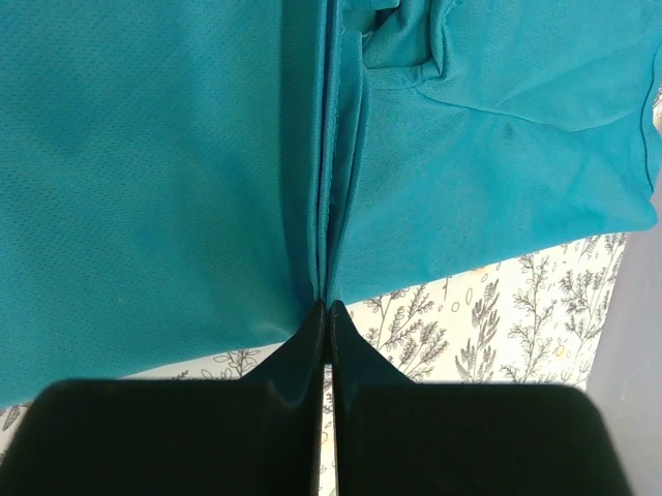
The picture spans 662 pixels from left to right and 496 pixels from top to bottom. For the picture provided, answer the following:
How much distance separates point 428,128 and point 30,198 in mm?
154

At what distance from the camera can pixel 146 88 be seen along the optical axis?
13.1cm

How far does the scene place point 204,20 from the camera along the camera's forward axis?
13.0cm

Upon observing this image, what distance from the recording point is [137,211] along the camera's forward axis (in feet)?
0.464

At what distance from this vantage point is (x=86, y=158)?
5.13 inches

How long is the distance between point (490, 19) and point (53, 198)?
184mm

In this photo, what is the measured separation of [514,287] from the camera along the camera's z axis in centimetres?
26.4

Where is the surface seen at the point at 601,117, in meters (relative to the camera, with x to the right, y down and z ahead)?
(0.158, -0.079, 0.235)

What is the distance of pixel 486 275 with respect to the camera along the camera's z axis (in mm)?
249

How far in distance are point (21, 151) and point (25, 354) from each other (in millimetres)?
69

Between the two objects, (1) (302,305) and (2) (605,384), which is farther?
(2) (605,384)

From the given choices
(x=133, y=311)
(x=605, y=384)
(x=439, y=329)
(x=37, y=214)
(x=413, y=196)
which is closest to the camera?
(x=37, y=214)

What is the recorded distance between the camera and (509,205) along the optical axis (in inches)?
8.94

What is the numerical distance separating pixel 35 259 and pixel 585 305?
343 millimetres

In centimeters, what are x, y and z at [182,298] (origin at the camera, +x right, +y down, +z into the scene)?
(-5.8, 1.8, 15.7)

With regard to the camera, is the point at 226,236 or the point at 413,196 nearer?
the point at 226,236

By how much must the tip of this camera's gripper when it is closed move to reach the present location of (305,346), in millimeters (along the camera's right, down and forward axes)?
(-5, 3, -54)

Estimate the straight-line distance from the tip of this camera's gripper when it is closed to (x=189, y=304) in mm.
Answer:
55

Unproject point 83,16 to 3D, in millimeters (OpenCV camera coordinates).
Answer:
(-73, -69, 118)

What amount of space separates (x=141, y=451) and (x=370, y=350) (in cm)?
6.9

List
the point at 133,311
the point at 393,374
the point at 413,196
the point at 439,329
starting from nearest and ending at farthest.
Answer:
the point at 393,374 < the point at 133,311 < the point at 413,196 < the point at 439,329

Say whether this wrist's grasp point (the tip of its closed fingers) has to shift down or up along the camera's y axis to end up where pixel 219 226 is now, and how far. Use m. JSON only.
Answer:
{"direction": "up", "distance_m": 0.029}

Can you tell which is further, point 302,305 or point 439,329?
point 439,329

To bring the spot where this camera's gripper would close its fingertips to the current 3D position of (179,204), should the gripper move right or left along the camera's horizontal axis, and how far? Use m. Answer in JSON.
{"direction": "left", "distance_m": 0.054}

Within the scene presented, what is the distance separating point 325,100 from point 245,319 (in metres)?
0.092

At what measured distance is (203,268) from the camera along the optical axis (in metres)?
0.158

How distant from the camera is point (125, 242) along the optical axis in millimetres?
143
